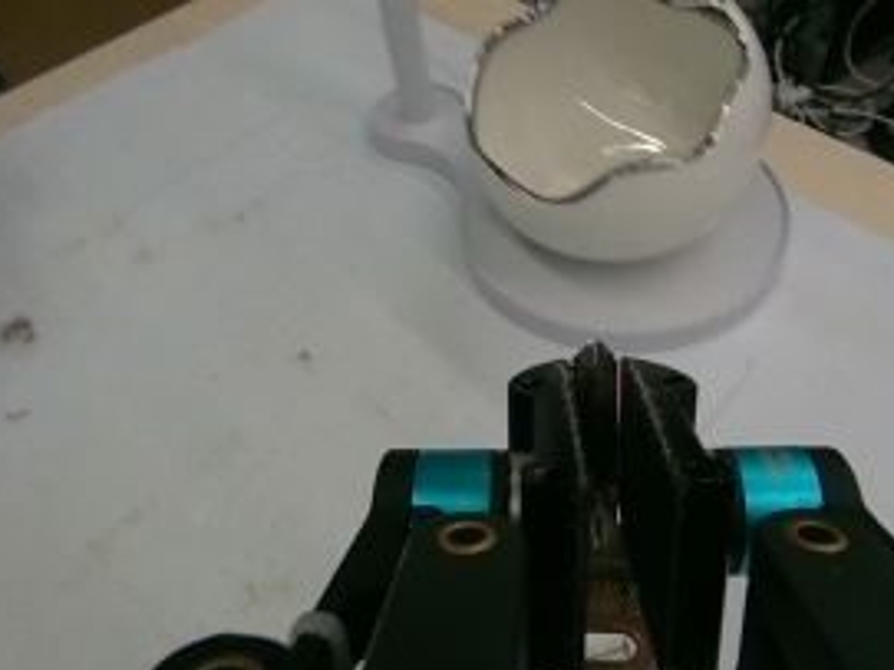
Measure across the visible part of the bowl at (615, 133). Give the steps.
True size ≈ 12.8 cm
Edges: (470, 132), (766, 132)
Size in pixels = 766 - 470 = 296 px
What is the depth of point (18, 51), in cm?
161.3
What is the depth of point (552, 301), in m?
0.337
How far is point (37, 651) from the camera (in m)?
0.272
